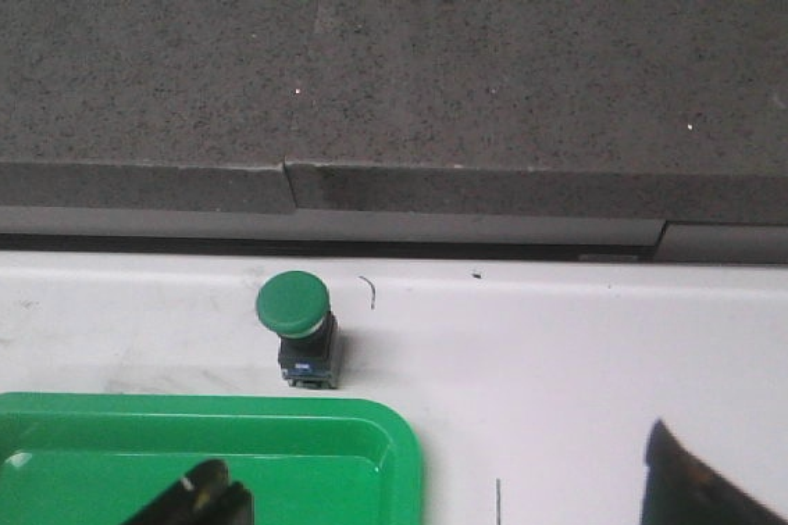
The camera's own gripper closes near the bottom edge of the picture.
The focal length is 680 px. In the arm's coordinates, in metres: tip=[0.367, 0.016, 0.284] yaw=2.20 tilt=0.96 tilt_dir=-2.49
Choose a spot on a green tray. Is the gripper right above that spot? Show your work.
Green tray: pixel (328, 465)
Spot straight below the gripper: below the image
Gap right in the image ≈ -0.074 m
Gap up in the image ≈ 0.109 m
Image right, in the arm's axes = (cos(yaw), sin(yaw)) = (cos(2.20), sin(2.20)) = (-0.589, 0.808)
Image up, in the arm's axes = (-sin(yaw), cos(yaw)) = (-0.808, -0.589)
Move = gap right × image right + gap up × image up = -0.074 × (-0.589, 0.808) + 0.109 × (-0.808, -0.589) = (-0.044, -0.124) m
Goal = tip + move = (0.367, 0.016) + (-0.044, -0.124) = (0.323, -0.108) m
Distance to move = √((-0.044)² + (-0.124)²) = 0.132 m
Lined up (within 0.02 m)? 0.132 ≥ 0.02, so no
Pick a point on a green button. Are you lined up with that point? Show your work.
Green button: pixel (295, 299)
Spot straight below the gripper: below the image
Gap right in the image ≈ -0.081 m
Gap up in the image ≈ 0.169 m
Image right, in the arm's axes = (cos(yaw), sin(yaw)) = (cos(2.20), sin(2.20)) = (-0.589, 0.808)
Image up, in the arm's axes = (-sin(yaw), cos(yaw)) = (-0.808, -0.589)
Move = gap right × image right + gap up × image up = -0.081 × (-0.589, 0.808) + 0.169 × (-0.808, -0.589) = (-0.089, -0.165) m
Goal = tip + move = (0.367, 0.016) + (-0.089, -0.165) = (0.278, -0.149) m
Distance to move = √((-0.089)² + (-0.165)²) = 0.187 m
Lined up (within 0.02 m)? 0.187 ≥ 0.02, so no
